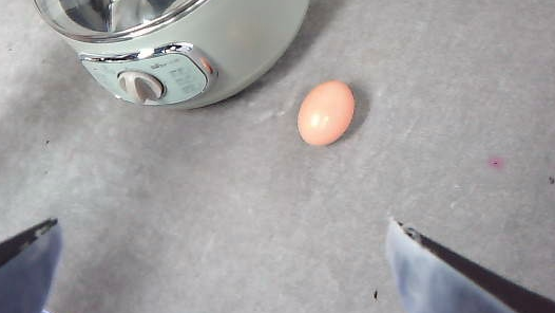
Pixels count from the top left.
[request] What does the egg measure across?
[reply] About 0.044 m
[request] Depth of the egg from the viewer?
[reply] About 0.390 m
